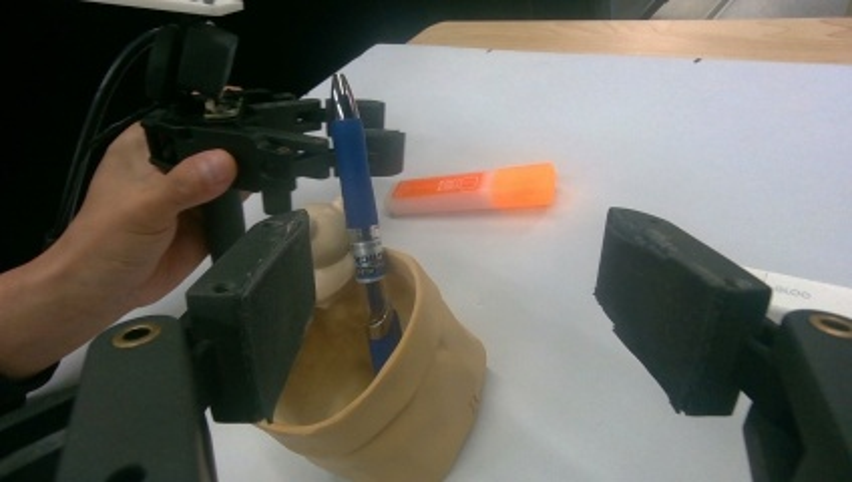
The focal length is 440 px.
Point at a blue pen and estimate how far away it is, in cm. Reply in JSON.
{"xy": [346, 127], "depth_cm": 15.0}
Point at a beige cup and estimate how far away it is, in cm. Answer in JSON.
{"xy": [380, 426], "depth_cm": 13.5}
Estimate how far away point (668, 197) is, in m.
0.238
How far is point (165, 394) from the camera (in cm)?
5.5
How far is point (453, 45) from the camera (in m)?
0.543
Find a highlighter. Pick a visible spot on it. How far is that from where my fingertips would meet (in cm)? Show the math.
Where the fingertips would meet: pixel (459, 266), depth: about 11.2 cm
Highlighter: pixel (513, 185), depth: about 26.1 cm
Forward = object depth - fingertip depth = 26.1 - 11.2 = 14.9 cm
Right of the fingertips: about 4.4 cm
Down from the fingertips: about -3.9 cm
Distance = sqrt(forward^2 + right^2 + down^2) = sqrt(14.9^2 + 4.4^2 + (-3.9)^2) = 16.0 cm
